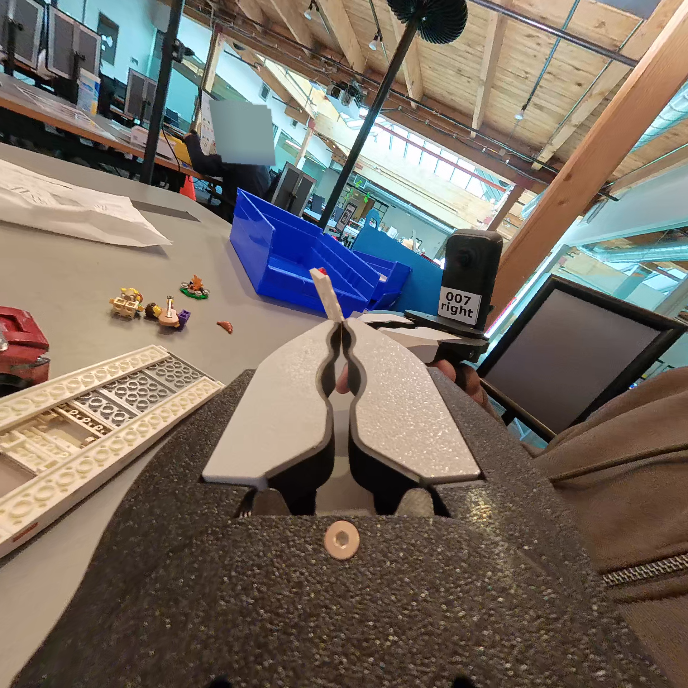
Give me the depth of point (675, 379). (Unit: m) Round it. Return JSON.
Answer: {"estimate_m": 0.25}
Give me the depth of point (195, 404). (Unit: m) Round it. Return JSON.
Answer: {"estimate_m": 0.20}
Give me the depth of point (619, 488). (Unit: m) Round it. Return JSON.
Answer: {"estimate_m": 0.19}
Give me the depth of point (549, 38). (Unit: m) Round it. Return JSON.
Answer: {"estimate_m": 3.03}
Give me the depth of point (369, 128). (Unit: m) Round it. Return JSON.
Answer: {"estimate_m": 1.43}
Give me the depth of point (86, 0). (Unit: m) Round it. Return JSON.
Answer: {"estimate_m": 4.95}
